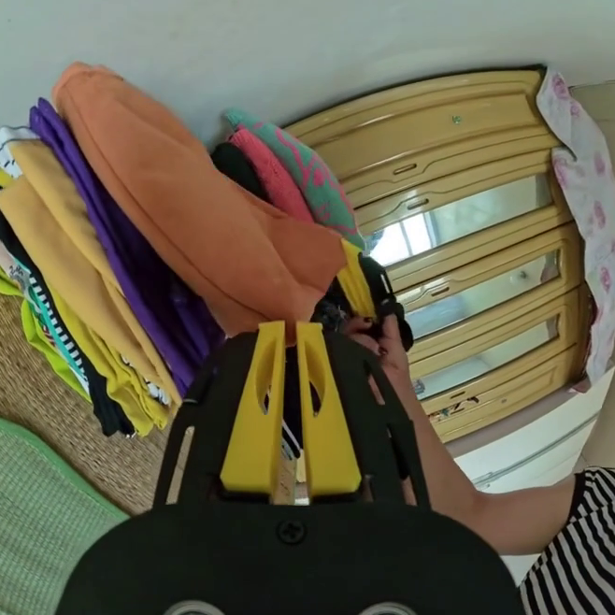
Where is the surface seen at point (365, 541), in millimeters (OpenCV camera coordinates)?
(13, 48, 41)

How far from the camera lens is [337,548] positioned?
0.04 m

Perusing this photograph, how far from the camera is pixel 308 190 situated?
49.1 cm

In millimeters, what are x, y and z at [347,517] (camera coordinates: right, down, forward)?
(9, 45, 46)

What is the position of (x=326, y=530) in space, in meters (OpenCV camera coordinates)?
(0.005, 0.046, 0.043)

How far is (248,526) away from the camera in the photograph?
0.04 m

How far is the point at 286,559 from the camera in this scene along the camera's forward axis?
3.7cm

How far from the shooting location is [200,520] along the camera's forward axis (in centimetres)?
4.2

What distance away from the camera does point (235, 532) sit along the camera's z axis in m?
0.04

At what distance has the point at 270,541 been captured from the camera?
40mm

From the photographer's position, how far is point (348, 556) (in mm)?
38

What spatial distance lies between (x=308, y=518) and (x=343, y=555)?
11 millimetres

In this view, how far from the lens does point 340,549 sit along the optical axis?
0.04 metres
